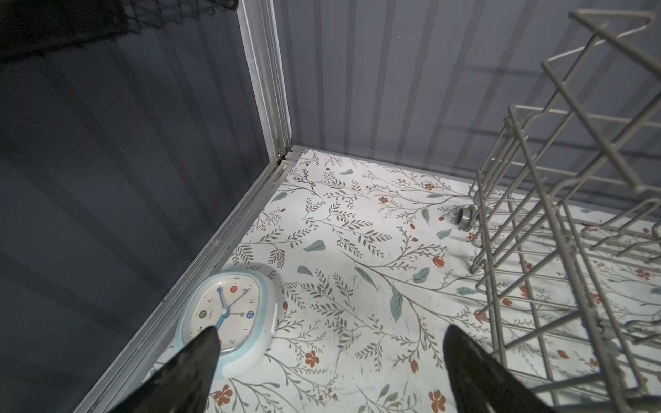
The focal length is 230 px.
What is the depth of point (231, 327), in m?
0.24
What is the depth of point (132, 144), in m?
0.25
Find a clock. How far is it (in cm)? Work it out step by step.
Location: (232, 302)
Endpoints: (194, 292), (267, 348)
Apparent span = sqrt((267 - 194)^2 + (348 - 292)^2) = 92 px
True span: about 10.2 cm
Depth = focal length * true span / apparent span = 230 * 10.2 / 92 = 25.5 cm
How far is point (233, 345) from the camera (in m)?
0.23
